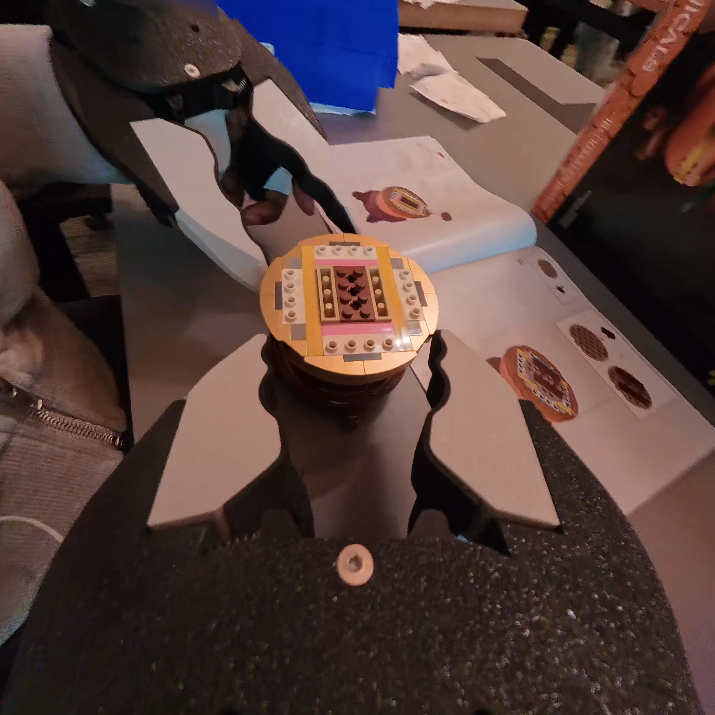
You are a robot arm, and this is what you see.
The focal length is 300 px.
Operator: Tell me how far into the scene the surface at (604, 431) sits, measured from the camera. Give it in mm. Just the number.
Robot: 194
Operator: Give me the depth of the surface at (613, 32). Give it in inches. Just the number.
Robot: 53.0
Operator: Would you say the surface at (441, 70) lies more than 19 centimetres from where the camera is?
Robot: yes
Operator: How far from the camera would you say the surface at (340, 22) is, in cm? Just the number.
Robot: 28.7
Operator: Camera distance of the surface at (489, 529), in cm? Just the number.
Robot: 6.1
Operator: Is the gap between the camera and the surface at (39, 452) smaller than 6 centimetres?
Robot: no
